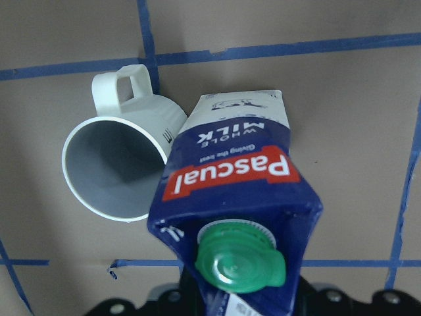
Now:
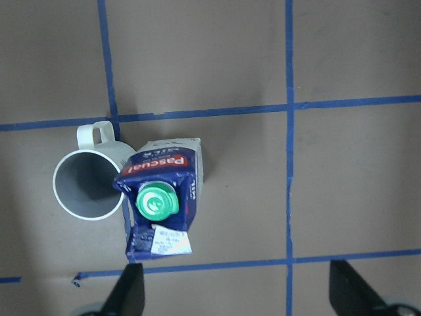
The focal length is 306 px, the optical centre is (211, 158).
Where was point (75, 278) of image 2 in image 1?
[112, 266]
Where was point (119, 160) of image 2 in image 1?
[160, 131]
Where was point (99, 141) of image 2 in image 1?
[130, 96]
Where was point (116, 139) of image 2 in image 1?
[155, 92]
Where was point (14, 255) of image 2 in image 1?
[38, 237]
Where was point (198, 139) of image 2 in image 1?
[280, 93]
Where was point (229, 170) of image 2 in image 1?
[322, 139]
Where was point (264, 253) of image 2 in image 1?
[358, 251]
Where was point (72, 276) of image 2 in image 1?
[107, 263]
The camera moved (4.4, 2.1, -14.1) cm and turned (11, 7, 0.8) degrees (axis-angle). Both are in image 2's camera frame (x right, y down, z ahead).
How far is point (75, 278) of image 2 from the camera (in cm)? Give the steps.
In image 1: (112, 266)
Lens distortion: small
With the camera's turn undone = (112, 266) rotated by (-11, -7, -0.8) degrees = (59, 348)
Shift in y = 348 − 278 = 70 px
Pixels from centre = 348 − 158 = 190 px
Depth = (focal length × move down − pixels from centre × move ahead) / shift = (306 × 2.1 − 190 × (-14.1)) / 70 = (642.6 − (-2679)) / 70 = 3321.6 / 70 = 47.5 cm
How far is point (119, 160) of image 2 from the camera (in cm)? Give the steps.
In image 1: (160, 131)
Lens distortion: small
With the camera's turn undone = (160, 131) rotated by (-11, -7, -0.8) degrees = (120, 191)
Shift in y = 191 − 160 = 31 px
Pixels from centre = 191 − 158 = 33 px
Depth = (focal length × move down − pixels from centre × move ahead) / shift = (306 × 2.1 − 33 × (-14.1)) / 31 = (642.6 − (-465.3)) / 31 = 1107.9 / 31 = 35.7 cm
